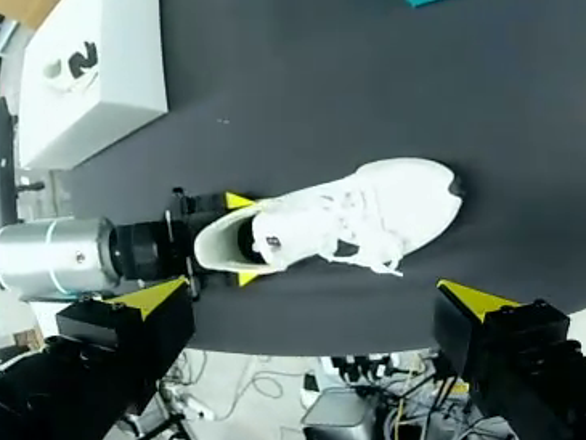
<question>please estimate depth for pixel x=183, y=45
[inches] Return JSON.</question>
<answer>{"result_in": 19.4}</answer>
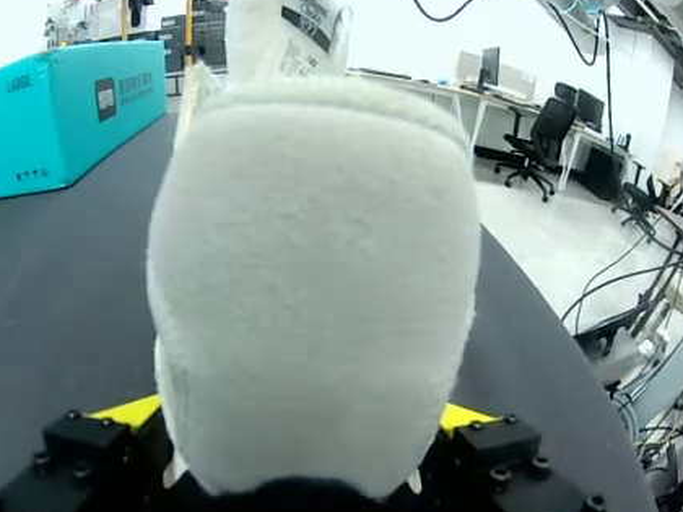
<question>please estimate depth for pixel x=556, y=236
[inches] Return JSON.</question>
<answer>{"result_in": 85.2}</answer>
